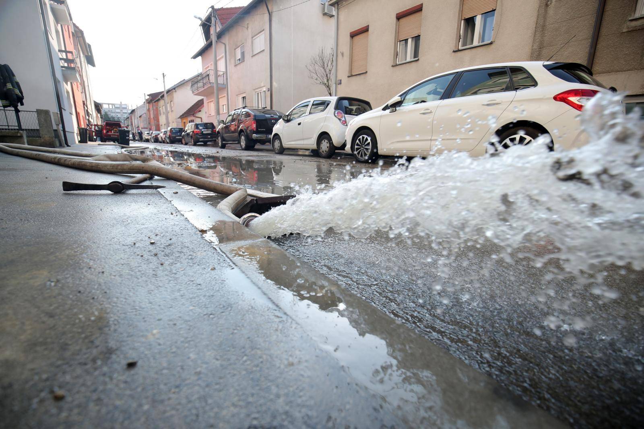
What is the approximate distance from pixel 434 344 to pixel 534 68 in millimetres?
5061

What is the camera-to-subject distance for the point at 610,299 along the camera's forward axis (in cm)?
151

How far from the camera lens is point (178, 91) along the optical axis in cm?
4344

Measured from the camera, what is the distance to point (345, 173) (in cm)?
568

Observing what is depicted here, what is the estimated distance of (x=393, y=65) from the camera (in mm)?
11672

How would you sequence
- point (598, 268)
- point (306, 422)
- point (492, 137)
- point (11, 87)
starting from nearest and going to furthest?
point (306, 422), point (598, 268), point (492, 137), point (11, 87)

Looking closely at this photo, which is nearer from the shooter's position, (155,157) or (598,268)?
(598,268)

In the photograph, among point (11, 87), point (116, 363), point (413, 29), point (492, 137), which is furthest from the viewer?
point (413, 29)

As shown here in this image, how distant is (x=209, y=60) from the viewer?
28469 millimetres

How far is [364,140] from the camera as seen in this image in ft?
23.2

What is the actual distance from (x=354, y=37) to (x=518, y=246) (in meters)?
13.5

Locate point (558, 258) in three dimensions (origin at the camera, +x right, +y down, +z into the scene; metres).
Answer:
(1.47, 0.27, 2.01)

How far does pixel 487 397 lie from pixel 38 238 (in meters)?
2.14

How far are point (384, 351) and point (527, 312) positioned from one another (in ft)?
2.65

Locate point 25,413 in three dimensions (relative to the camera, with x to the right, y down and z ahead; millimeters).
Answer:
(-605, 406, 661)

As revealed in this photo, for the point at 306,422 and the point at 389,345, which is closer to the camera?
the point at 306,422

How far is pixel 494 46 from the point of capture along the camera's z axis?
350 inches

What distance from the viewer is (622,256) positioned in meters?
1.58

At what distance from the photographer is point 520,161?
2064 mm

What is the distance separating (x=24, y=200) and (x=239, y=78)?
23217 mm

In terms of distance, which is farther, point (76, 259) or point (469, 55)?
point (469, 55)

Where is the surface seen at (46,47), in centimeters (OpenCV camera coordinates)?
(-1150, -698, 1350)

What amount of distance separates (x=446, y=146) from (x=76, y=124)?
81.3ft
